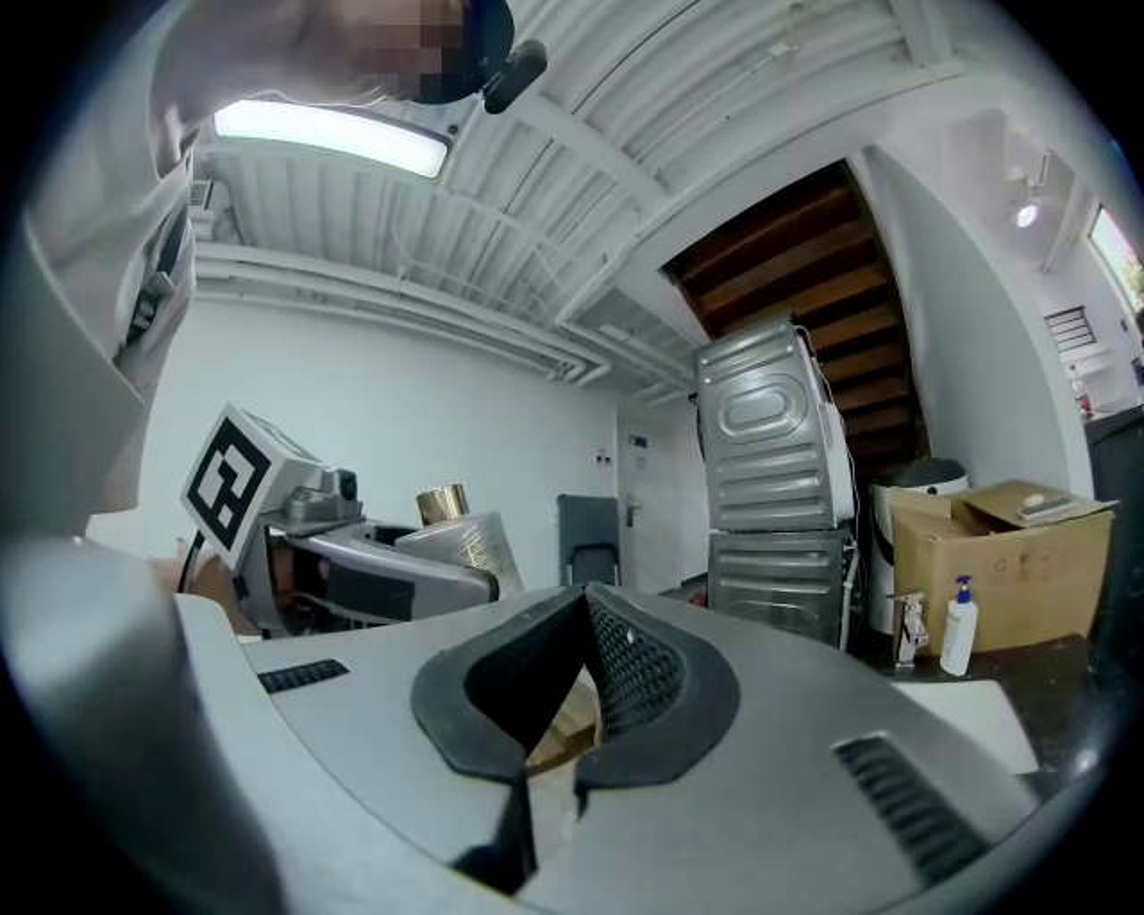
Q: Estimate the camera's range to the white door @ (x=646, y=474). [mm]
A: Approximately 3048 mm.
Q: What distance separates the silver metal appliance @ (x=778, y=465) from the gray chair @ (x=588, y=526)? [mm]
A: Approximately 1601 mm.
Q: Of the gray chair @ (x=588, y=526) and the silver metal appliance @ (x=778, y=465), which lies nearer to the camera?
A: The silver metal appliance.
